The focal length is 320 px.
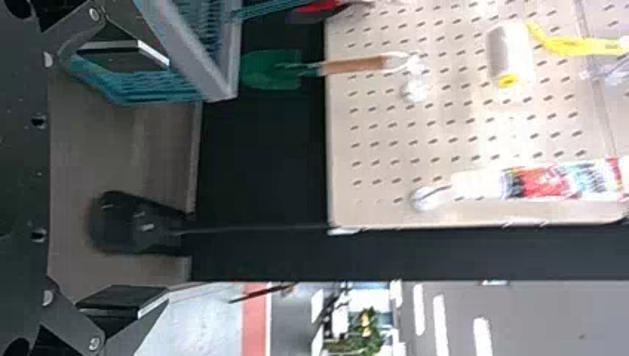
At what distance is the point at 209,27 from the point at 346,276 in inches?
16.53

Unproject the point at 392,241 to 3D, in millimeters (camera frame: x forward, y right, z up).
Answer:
(511, 115, -103)

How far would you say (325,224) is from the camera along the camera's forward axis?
0.48 metres

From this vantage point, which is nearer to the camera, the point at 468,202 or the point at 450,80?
the point at 468,202

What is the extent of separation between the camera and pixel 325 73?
0.44 meters

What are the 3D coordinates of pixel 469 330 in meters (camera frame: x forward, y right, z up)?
(3.671, 1.721, -1.766)

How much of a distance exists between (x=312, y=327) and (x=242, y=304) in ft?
4.80

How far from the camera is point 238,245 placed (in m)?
0.56

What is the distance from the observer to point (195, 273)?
56.8 cm

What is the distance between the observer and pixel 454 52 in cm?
50.9

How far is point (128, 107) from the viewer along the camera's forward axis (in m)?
0.45

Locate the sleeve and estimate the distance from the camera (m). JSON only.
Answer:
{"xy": [509, 52], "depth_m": 0.392}

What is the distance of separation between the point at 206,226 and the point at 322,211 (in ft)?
0.73

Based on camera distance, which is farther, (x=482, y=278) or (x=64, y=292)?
(x=482, y=278)

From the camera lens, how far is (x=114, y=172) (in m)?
0.42

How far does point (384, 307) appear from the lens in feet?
13.14

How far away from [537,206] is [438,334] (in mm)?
3909

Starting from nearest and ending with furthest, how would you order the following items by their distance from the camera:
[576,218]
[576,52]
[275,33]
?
1. [576,52]
2. [576,218]
3. [275,33]
